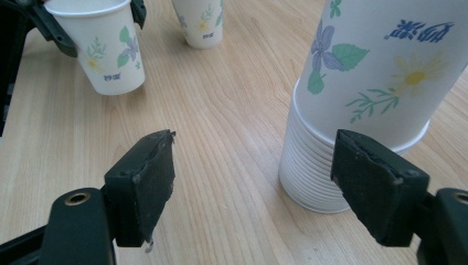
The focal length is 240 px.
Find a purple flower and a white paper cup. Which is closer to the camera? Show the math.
Purple flower: at (320, 45), depth ~ 10.4 cm
White paper cup: at (199, 13), depth ~ 28.9 cm
Depths: 10.4 < 28.9
Closer: purple flower
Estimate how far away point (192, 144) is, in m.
0.242
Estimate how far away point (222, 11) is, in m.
0.308
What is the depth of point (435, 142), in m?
0.223
